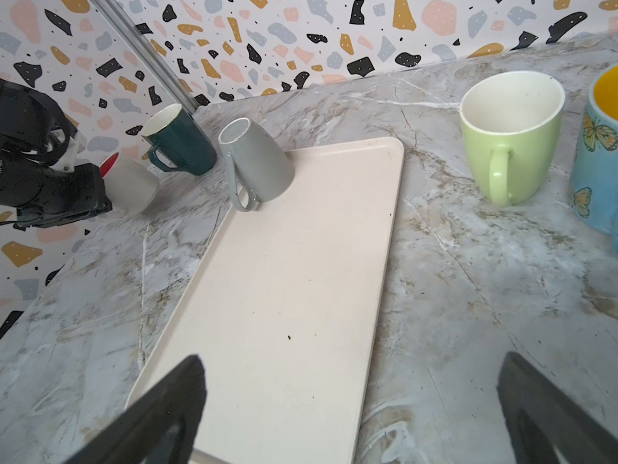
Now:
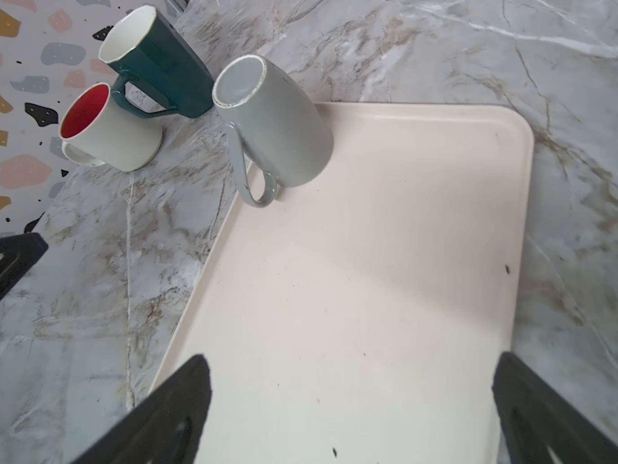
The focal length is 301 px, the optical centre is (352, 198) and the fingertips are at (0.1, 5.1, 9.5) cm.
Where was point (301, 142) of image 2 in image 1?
[272, 169]
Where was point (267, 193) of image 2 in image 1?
[251, 202]
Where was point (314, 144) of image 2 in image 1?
[281, 173]
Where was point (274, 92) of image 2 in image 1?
[255, 136]
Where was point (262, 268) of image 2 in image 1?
[245, 250]
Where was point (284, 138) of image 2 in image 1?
[261, 163]
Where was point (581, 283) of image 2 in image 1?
[429, 215]
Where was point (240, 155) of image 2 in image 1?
[233, 177]
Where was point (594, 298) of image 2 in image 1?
[435, 220]
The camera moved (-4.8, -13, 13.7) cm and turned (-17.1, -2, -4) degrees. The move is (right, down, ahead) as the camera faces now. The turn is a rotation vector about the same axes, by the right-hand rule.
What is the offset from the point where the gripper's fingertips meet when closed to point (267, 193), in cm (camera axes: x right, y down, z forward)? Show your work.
Same point in image 1: (251, 202)
Lens distortion: small
Without the rotation = (251, 202) rotated by (17.1, 2, 4) degrees = (262, 103)
Shift in y = 103 - 193 = -90 px
Pixels from centre = 103 - 198 = -95 px
Depth = (focal length * move down - pixels from centre * move ahead) / shift = (301 * (-13) - (-95) * 13.7) / (-90) = (-3913 - (-1301.5)) / (-90) = -2611.5 / (-90) = 29.0 cm
Right of the camera = (x - centre x) * depth / focal length = (267 - 352) * 29.0 / 301 = -8.2 cm
Down from the camera = (y - centre y) * depth / focal length = (193 - 198) * 29.0 / 301 = -0.5 cm
Offset = (right, down, depth) - fingertips = (-8.2, -0.5, 29.0) - (0.1, 5.1, 9.5) = (-8.3, -5.6, 19.5) cm
Would closing now pinch that exact spot? no
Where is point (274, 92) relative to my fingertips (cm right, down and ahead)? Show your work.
Same point in image 1: (255, 136)
Lens distortion: small
Without the rotation = (255, 136) rotated by (17.1, 2, 4) degrees = (264, 27)
Shift in y = 27 - 92 = -65 px
Pixels from centre = 27 - 198 = -171 px
Depth = (focal length * move down - pixels from centre * move ahead) / shift = (301 * (-13) - (-171) * 13.7) / (-65) = (-3913 - (-2342.7)) / (-65) = -1570.3 / (-65) = 24.2 cm
Right of the camera ~ -6.2 cm
Down from the camera ~ -7.9 cm
Offset = (right, down, depth) - fingertips = (-6.2, -7.9, 24.2) - (0.1, 5.1, 9.5) = (-6.3, -13.0, 14.7) cm
Would closing now pinch that exact spot? no
